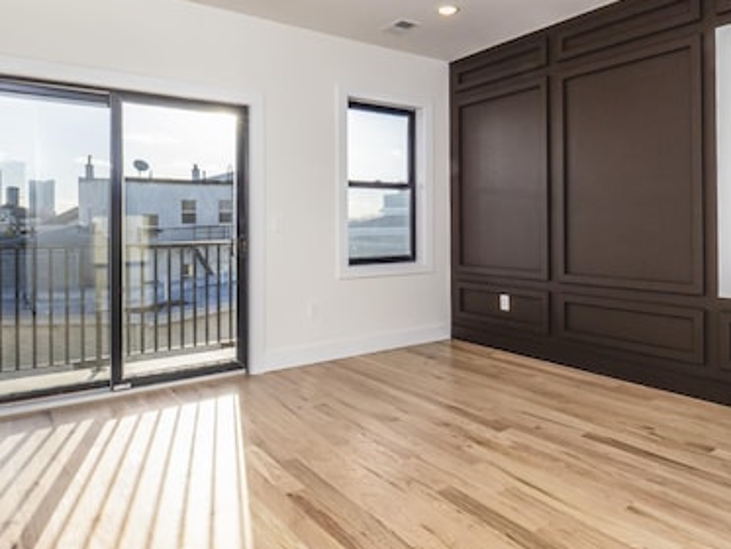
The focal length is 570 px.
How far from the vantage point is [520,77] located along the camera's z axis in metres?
4.69

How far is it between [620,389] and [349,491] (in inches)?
89.7

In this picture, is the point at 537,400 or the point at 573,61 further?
the point at 573,61

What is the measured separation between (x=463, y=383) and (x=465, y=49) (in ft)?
9.67

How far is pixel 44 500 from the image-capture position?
7.79 feet

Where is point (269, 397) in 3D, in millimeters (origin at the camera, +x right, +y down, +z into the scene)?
(-619, 790, 3751)

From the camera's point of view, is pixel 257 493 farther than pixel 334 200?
No

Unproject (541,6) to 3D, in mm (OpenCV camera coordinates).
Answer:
(1278, -1936, 4011)

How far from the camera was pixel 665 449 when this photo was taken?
2.82 meters

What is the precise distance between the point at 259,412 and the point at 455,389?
132cm

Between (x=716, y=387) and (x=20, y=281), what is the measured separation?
4351 mm

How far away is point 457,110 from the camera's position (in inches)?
209

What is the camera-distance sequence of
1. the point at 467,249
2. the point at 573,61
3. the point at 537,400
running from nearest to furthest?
the point at 537,400 → the point at 573,61 → the point at 467,249

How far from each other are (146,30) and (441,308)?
11.2 feet

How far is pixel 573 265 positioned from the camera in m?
4.37

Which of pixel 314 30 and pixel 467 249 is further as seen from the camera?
pixel 467 249

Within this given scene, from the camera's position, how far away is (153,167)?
389 centimetres

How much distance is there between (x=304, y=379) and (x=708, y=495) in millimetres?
2591

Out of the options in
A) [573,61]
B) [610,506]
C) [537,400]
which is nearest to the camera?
[610,506]

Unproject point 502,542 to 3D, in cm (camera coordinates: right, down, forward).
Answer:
(48, 93, 203)

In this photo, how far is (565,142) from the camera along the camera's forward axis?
4.37 metres

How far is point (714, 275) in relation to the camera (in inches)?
138

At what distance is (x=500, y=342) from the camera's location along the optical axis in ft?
16.4
